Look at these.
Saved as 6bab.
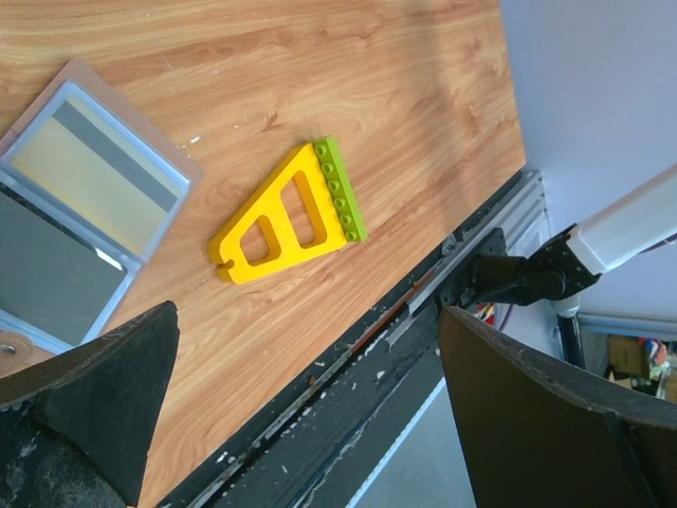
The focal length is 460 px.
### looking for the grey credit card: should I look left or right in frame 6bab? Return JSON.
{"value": "left"}

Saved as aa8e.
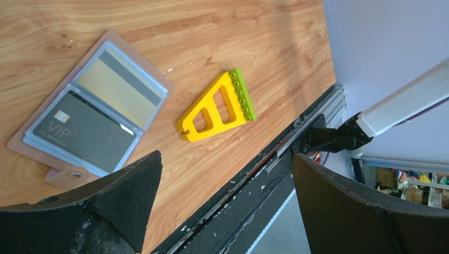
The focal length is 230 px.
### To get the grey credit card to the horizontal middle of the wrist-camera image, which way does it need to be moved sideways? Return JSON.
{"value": "right"}

